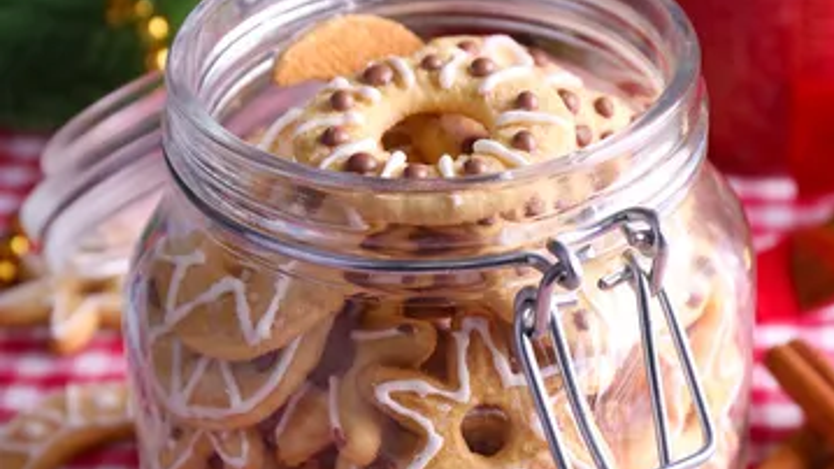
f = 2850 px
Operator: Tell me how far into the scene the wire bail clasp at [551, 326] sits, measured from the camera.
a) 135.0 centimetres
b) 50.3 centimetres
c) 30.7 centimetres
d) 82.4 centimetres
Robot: b) 50.3 centimetres
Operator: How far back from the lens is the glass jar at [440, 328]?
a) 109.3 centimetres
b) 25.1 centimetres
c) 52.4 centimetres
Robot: c) 52.4 centimetres
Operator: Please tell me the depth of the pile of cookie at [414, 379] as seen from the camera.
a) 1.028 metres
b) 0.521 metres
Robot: b) 0.521 metres
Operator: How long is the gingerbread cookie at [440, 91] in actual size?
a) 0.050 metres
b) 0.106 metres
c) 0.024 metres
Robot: a) 0.050 metres
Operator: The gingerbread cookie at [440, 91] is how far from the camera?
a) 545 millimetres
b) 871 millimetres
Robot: a) 545 millimetres
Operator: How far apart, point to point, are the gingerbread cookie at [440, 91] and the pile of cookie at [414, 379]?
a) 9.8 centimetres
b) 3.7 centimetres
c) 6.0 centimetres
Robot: c) 6.0 centimetres
